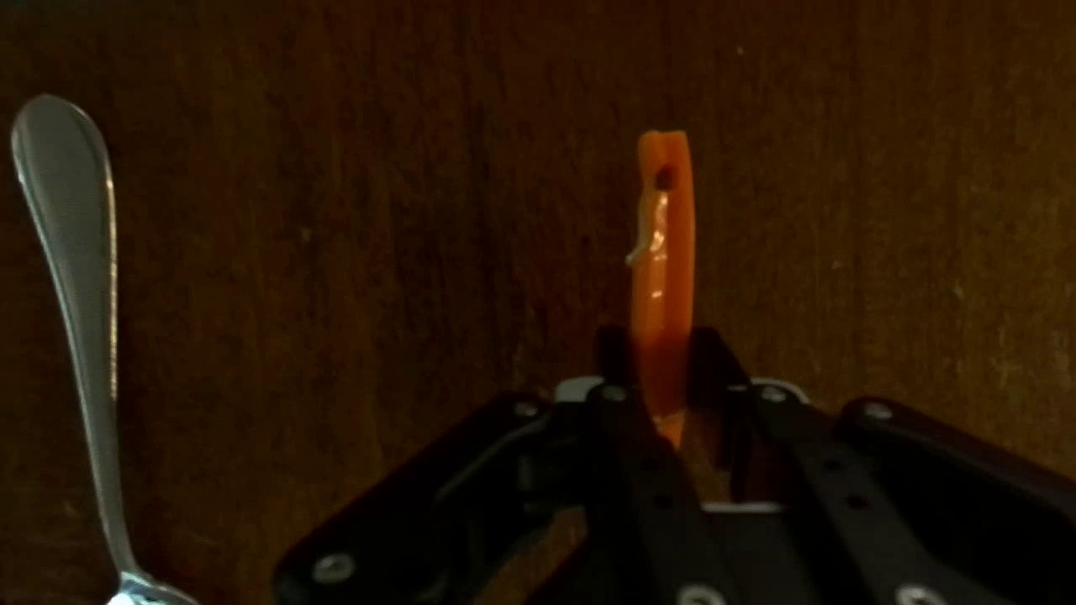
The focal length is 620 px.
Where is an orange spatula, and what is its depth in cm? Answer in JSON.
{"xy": [661, 269], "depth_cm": 15.6}
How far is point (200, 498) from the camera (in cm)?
17.8
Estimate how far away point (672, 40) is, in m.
0.184
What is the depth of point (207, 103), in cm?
17.0
